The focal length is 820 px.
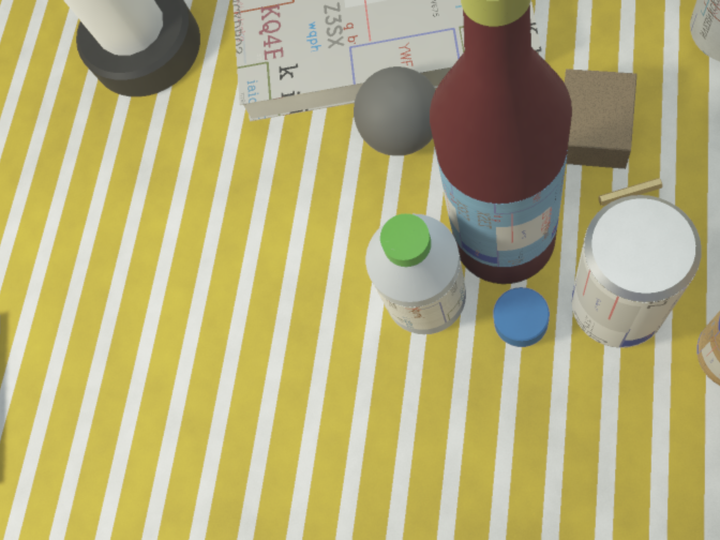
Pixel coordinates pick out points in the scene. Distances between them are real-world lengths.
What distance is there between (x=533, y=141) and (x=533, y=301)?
0.601ft

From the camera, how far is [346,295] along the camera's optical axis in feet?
2.01

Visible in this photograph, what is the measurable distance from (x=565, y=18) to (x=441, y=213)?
0.642 ft

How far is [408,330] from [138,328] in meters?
0.21

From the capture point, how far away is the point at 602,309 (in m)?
0.50

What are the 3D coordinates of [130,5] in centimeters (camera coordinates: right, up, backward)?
(-17.5, 20.2, -63.5)

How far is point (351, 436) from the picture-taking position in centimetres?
57.9

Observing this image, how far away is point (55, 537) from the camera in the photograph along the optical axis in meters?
0.59

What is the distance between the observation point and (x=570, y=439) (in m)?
0.55

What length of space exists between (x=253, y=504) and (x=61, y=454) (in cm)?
15.2

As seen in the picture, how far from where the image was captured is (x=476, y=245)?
533mm

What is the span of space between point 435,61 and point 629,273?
0.850 ft

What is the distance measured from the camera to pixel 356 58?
64.7 centimetres

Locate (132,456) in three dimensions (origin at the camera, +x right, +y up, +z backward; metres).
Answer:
(-0.165, -0.136, -0.604)

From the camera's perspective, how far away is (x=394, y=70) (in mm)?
598

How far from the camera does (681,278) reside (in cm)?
45.1

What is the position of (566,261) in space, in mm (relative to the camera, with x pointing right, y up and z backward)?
(151, 6, -591)
